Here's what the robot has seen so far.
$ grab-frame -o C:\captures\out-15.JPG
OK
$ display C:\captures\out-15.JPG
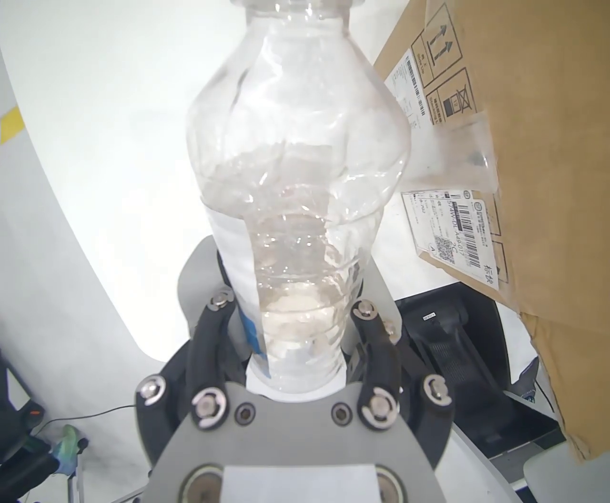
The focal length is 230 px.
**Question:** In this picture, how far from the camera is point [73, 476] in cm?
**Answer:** 109.4 centimeters.

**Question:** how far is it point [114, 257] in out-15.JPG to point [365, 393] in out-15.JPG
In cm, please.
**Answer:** 38.9 centimeters.

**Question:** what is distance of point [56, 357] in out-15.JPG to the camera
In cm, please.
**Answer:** 109.2 centimeters.

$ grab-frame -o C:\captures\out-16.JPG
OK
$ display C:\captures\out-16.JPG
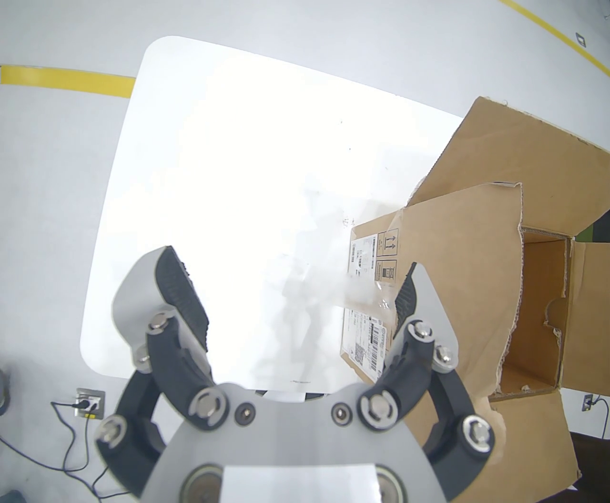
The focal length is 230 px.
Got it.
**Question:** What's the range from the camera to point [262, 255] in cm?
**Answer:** 39.6 centimeters.

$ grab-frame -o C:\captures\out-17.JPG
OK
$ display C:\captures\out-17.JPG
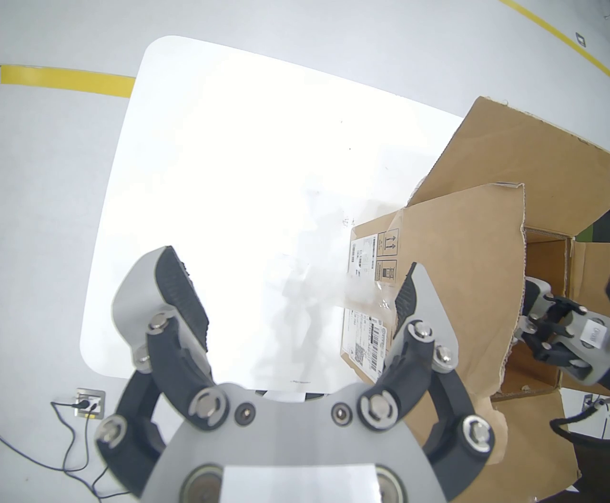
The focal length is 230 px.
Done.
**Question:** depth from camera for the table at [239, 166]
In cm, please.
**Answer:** 39.3 centimeters.

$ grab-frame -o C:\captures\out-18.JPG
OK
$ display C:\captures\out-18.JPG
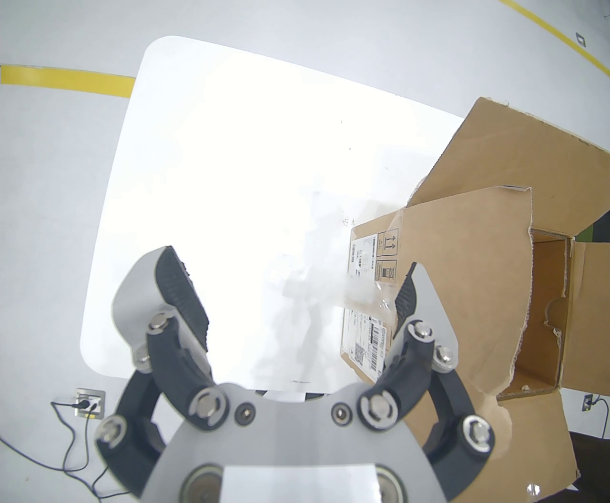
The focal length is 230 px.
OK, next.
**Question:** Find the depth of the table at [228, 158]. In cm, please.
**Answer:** 39.0 centimeters.

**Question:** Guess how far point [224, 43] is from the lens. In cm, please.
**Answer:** 100.5 centimeters.

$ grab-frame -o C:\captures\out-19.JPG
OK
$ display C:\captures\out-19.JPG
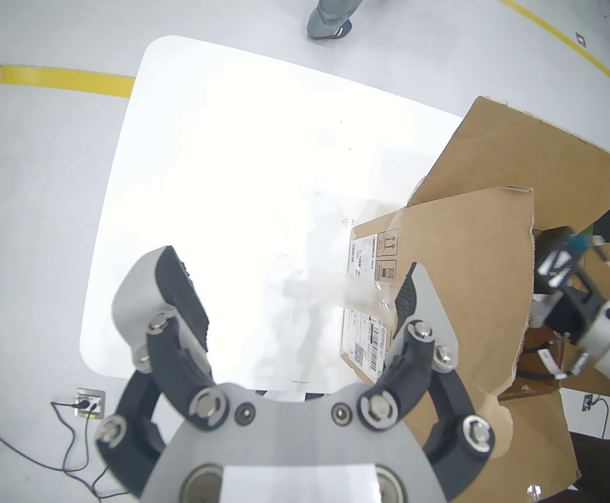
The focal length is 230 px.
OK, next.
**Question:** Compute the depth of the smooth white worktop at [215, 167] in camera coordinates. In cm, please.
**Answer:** 38.6 centimeters.

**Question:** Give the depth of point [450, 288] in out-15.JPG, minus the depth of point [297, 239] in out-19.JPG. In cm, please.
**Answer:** 34.7 centimeters.

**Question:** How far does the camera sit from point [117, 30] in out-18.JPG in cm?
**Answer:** 91.5 centimeters.

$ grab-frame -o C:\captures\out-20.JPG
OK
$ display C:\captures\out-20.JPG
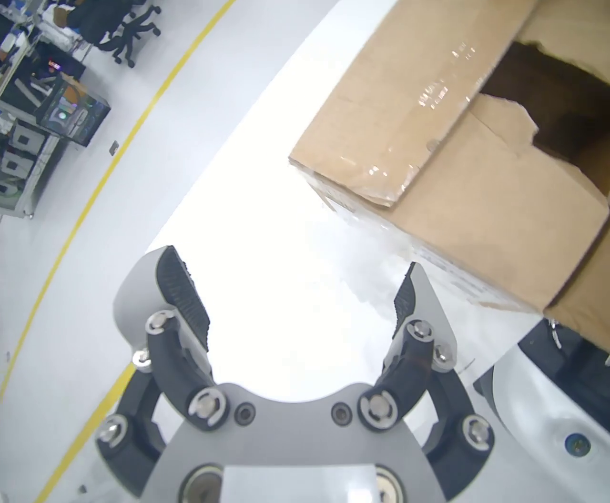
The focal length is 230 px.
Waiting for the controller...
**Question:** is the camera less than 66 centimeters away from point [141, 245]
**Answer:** No.

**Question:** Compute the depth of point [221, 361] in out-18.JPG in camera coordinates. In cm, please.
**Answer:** 37.7 centimeters.

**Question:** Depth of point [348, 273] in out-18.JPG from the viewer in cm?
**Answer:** 42.0 centimeters.

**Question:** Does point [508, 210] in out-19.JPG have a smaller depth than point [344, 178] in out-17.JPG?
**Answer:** Yes.

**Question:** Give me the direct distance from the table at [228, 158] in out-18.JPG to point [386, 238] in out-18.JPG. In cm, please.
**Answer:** 29.2 centimeters.

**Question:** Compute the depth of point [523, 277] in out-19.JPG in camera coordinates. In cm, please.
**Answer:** 15.7 centimeters.

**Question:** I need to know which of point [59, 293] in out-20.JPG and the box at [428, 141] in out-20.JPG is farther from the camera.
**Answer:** Point [59, 293] in out-20.JPG.

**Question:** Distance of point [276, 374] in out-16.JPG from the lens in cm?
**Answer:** 39.2 centimeters.

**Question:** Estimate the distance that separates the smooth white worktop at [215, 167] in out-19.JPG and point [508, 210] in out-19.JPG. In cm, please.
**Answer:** 39.1 centimeters.

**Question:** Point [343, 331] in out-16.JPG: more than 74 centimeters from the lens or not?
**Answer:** No.

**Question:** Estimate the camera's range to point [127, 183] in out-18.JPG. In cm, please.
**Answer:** 36.0 centimeters.

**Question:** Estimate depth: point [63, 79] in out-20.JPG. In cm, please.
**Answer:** 170.3 centimeters.

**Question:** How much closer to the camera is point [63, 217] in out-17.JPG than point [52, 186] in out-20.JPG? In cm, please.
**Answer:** 191.6 centimeters.

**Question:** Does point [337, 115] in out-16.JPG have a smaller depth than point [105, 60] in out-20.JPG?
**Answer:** Yes.

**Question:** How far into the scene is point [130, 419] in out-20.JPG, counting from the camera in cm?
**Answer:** 6.7 centimeters.

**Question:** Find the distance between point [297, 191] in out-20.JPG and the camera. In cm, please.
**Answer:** 40.4 centimeters.

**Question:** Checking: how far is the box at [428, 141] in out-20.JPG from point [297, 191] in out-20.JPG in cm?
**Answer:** 25.1 centimeters.

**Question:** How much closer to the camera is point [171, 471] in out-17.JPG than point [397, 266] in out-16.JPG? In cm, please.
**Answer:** 21.4 centimeters.

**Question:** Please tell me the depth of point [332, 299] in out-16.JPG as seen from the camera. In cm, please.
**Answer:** 41.5 centimeters.

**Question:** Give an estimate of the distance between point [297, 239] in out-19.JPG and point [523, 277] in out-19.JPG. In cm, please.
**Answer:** 30.2 centimeters.

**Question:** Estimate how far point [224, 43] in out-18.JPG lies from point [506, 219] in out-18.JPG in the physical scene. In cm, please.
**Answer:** 136.5 centimeters.

